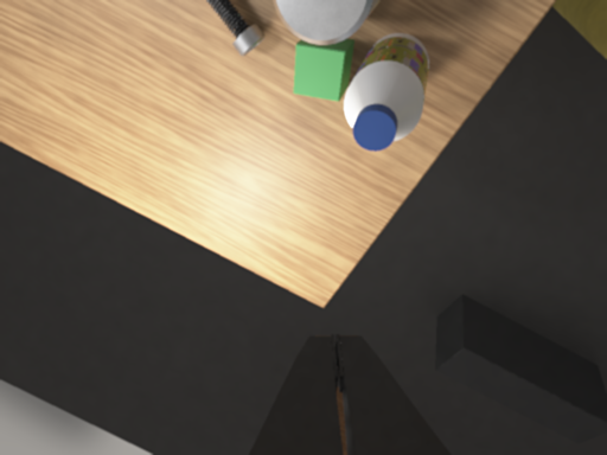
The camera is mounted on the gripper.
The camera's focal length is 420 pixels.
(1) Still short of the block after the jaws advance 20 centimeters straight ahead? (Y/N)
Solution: Y
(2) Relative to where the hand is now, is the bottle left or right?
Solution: right
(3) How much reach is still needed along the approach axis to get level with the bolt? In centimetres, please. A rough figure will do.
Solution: roughly 36 centimeters
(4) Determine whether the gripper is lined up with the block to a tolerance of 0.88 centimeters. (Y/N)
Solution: N
